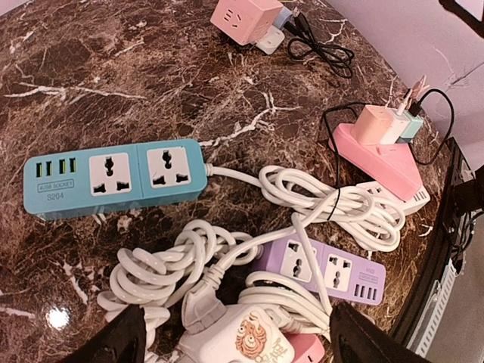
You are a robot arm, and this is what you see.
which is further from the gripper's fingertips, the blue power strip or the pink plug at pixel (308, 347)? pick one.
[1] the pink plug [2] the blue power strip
2
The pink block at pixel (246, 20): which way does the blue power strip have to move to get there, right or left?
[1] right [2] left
1
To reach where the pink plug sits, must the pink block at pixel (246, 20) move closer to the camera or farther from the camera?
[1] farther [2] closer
2
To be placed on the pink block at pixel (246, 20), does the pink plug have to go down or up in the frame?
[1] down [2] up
2
